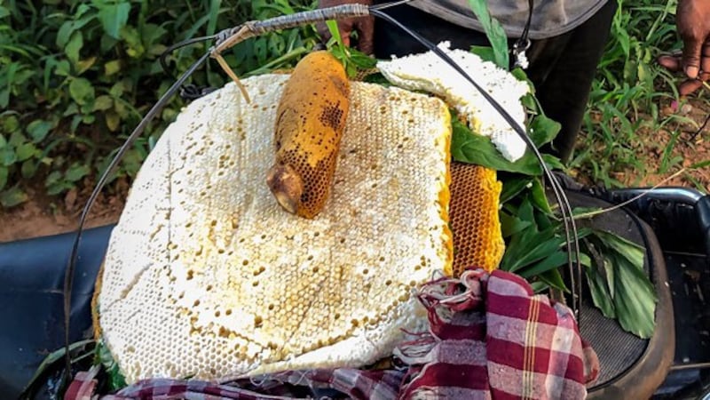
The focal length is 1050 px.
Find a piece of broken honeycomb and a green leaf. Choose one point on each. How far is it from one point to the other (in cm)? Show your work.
Piece of broken honeycomb: pixel (268, 256), depth ≈ 100.9 cm
Green leaf: pixel (487, 153), depth ≈ 109.5 cm
Difference in the image plane ≈ 24.4 cm
Depth difference = 109.5 - 100.9 = 8.6 cm
Total distance = sqrt(difference in the image plane^2 + depth difference^2) = sqrt(24.4^2 + 8.6^2) = 25.9 cm
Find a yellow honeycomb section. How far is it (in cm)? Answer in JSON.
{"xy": [475, 218], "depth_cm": 104.1}
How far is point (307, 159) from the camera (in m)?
1.014
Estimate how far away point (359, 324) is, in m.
0.967
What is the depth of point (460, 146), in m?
1.105
